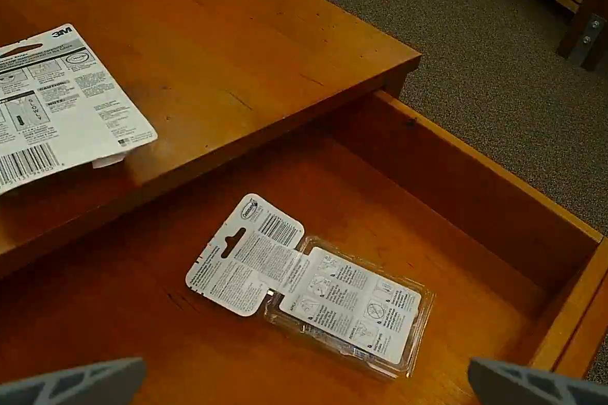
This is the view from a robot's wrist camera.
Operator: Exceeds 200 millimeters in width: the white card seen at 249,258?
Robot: no
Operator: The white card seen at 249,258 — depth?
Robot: roughly 378 millimeters
